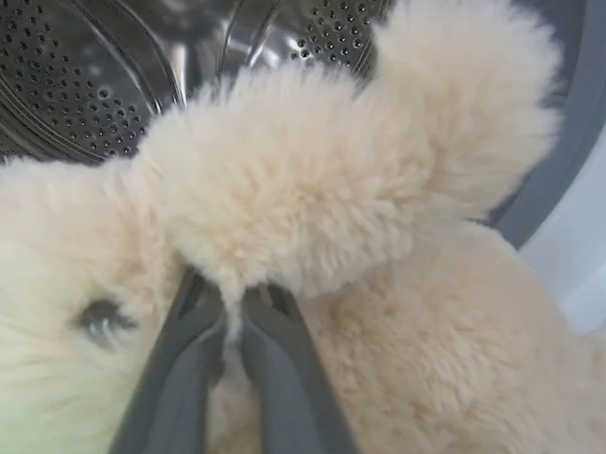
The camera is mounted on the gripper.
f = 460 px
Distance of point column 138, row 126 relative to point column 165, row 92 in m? 0.053
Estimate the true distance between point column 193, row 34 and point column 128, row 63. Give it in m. 0.084
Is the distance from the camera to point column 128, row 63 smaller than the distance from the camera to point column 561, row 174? no
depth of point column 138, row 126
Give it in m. 0.548
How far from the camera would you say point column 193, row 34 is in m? 0.520
